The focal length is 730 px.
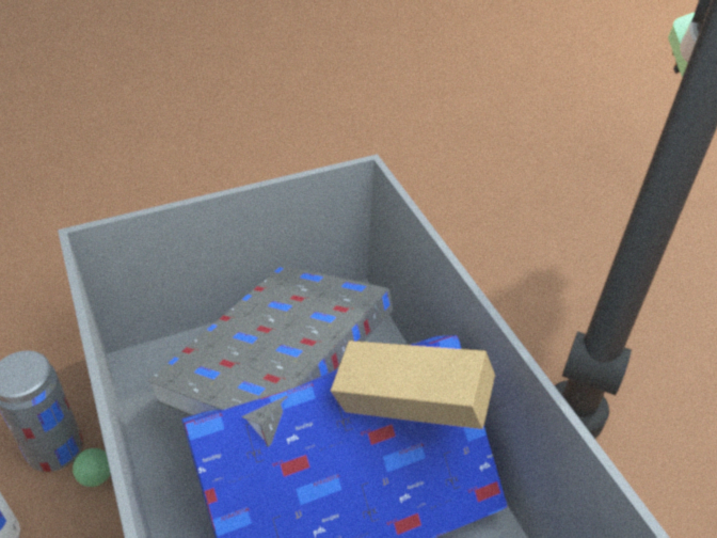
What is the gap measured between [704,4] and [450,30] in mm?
924

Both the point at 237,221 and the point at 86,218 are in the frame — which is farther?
the point at 86,218

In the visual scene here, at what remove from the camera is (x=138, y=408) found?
0.913 m

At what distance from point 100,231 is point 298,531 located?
402mm

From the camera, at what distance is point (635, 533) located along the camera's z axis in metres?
0.617

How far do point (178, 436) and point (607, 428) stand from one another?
1.745ft

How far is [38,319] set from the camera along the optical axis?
1.014 metres

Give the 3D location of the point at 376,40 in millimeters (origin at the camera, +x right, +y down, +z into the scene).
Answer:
(39, -509, 1626)

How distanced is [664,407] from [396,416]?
0.426 metres

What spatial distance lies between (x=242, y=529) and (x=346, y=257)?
0.439m

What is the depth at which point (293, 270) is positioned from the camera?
938 mm

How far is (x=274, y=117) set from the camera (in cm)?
139.3

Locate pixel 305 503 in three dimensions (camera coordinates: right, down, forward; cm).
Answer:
(-5.3, 23.4, 72.9)

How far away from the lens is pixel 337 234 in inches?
39.46

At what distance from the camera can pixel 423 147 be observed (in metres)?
1.339

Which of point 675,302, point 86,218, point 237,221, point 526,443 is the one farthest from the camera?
point 86,218

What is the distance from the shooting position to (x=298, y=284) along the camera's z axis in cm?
90.7

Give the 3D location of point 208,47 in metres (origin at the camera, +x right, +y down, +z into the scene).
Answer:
(-0.325, -0.480, 1.580)

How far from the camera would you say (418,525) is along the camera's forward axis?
76.1 cm

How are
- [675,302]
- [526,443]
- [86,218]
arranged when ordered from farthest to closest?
1. [86,218]
2. [675,302]
3. [526,443]

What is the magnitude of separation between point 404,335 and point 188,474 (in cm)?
33.8

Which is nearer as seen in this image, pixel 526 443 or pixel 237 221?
pixel 526 443
